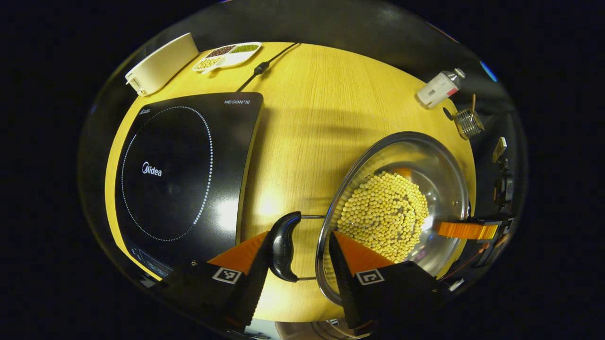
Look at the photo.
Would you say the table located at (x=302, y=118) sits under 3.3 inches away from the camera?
no
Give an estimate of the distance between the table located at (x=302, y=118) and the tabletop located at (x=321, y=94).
2.5 inches
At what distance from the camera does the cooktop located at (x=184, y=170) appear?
5.0 inches
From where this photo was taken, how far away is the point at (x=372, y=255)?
3.5 inches
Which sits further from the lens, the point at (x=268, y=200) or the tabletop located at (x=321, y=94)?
the tabletop located at (x=321, y=94)
